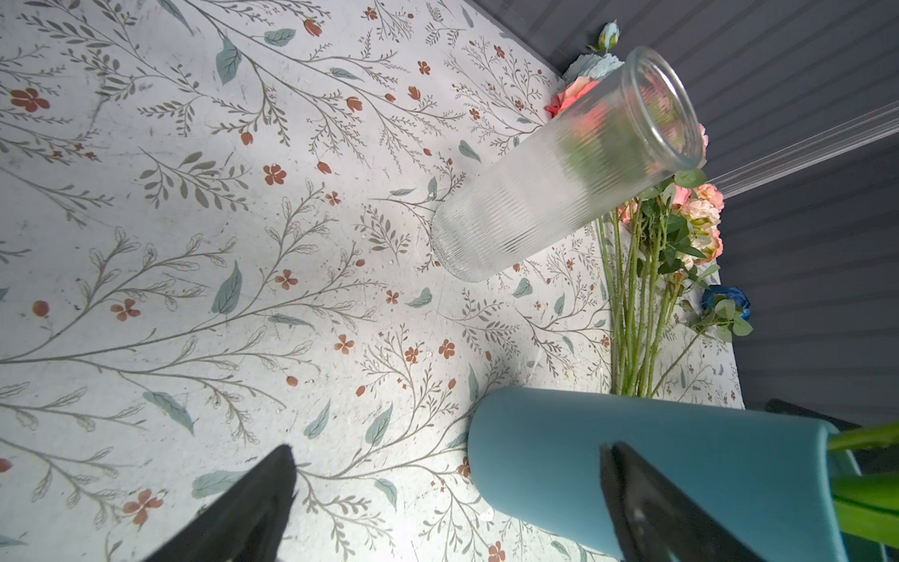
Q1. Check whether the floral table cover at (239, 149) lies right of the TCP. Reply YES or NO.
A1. NO

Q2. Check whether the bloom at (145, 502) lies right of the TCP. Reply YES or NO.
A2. NO

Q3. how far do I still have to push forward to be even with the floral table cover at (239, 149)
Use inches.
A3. 7.7 inches

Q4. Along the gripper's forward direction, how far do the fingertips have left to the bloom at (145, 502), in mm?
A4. 45 millimeters

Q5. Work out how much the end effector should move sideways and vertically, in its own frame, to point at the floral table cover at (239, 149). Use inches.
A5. 6.2 inches left and 2.5 inches up

